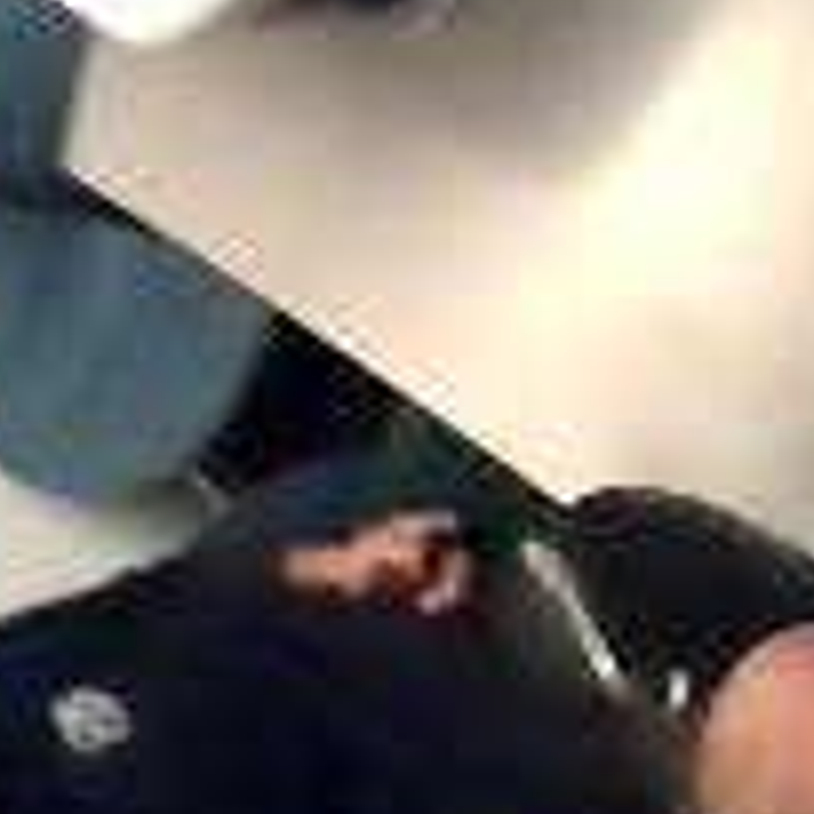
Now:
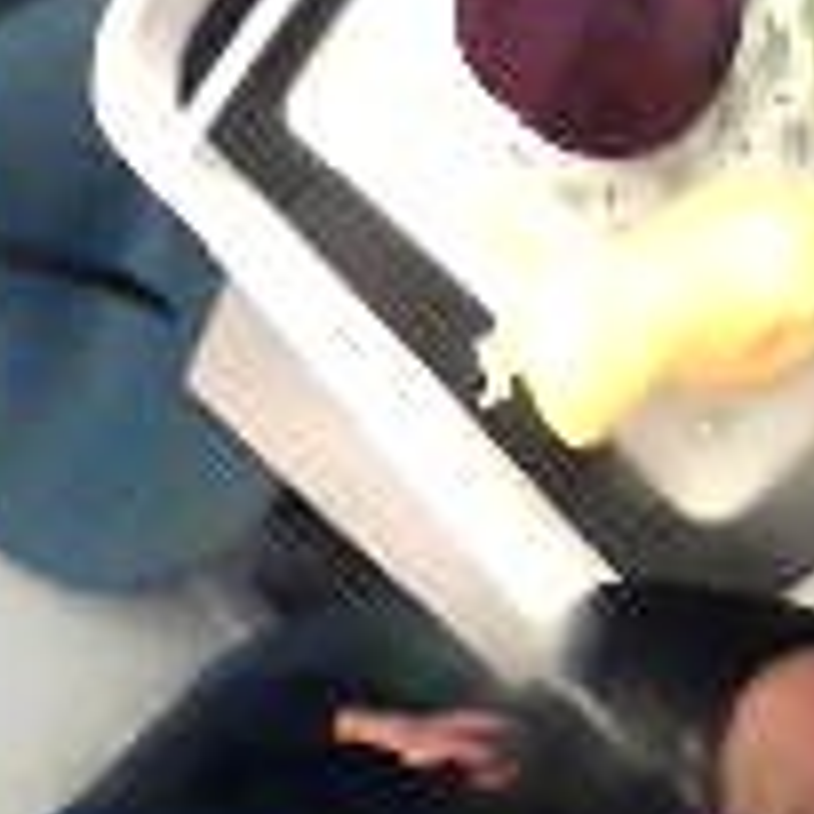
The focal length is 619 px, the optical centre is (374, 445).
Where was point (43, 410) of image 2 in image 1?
[48, 334]
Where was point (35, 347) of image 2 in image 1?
[38, 274]
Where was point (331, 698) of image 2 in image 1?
[288, 538]
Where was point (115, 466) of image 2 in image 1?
[112, 373]
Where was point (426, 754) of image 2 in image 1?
[362, 569]
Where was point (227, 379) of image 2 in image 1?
[92, 146]
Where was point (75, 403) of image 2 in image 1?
[74, 320]
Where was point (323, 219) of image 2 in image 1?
out of view
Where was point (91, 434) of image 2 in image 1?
[89, 347]
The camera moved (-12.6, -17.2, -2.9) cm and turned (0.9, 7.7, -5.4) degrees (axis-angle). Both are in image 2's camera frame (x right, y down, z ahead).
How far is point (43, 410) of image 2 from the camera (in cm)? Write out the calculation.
In image 1: (48, 334)
Lens distortion: too large to triangulate
Estimated depth ≈ 89.1 cm
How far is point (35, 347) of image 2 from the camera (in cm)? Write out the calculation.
In image 1: (38, 274)
Lens distortion: too large to triangulate
Estimated depth ≈ 87.1 cm
